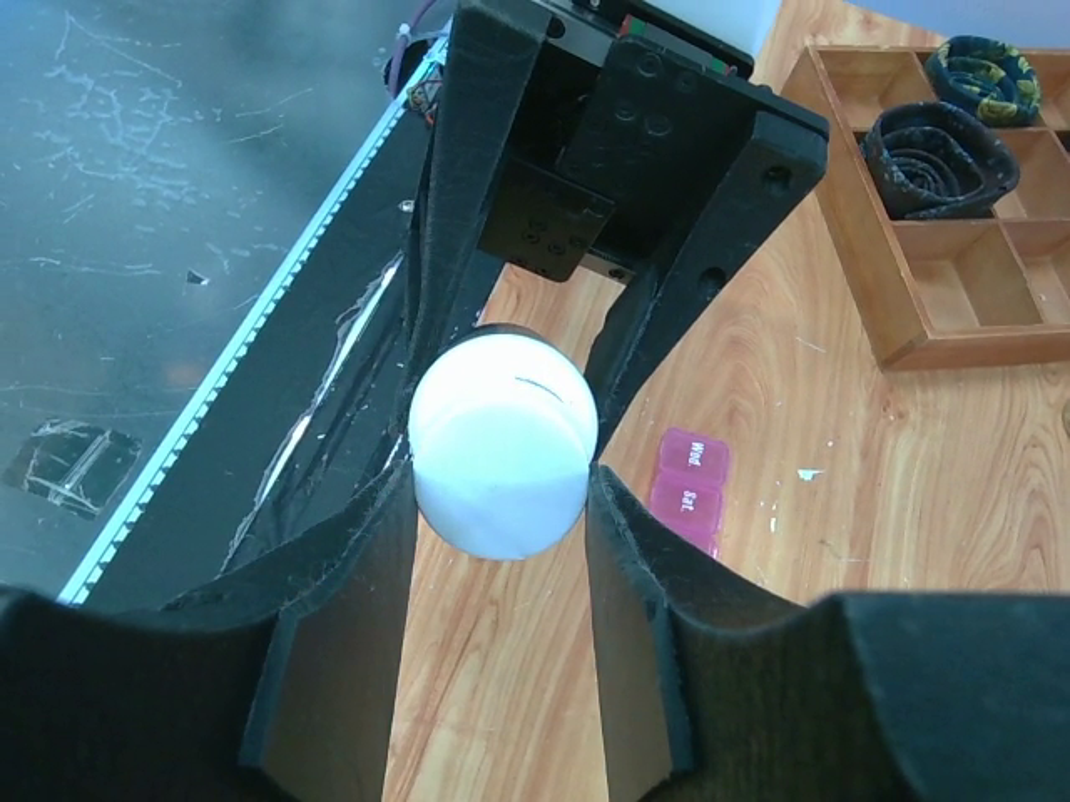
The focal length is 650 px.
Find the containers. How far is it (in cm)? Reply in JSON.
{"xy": [689, 485], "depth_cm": 36.3}
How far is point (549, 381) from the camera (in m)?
0.146
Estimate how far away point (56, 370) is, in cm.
36.7
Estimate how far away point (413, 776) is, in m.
0.309
